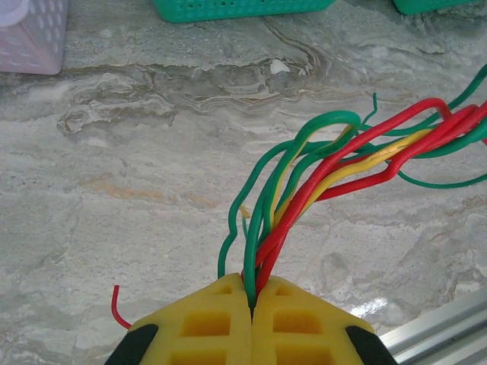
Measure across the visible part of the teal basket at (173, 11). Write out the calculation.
Actual size ≈ 17.7 cm
Opposite edges: (157, 11), (315, 11)
Apparent size = 315 - 157 = 158 px
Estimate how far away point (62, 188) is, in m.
0.257
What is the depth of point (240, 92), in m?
0.309
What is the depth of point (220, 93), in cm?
30.4
